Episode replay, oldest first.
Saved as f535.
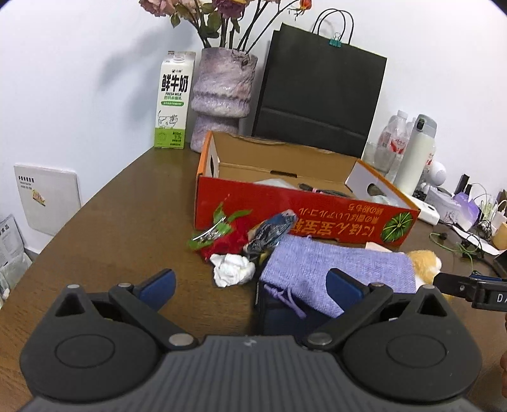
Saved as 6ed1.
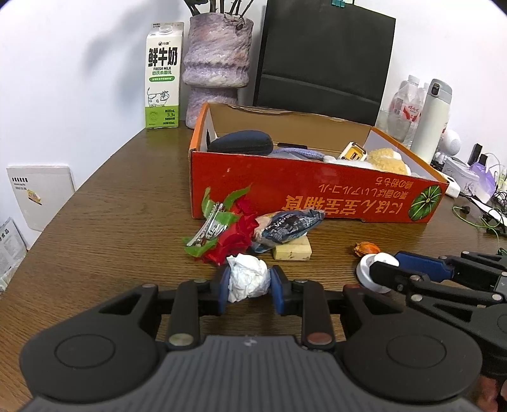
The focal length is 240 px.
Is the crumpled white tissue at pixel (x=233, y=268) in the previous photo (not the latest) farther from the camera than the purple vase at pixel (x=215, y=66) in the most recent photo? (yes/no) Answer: no
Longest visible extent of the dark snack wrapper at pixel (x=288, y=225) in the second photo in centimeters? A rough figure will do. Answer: 6
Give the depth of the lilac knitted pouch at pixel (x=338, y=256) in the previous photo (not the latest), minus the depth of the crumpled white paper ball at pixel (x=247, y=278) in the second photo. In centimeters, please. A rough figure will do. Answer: 7
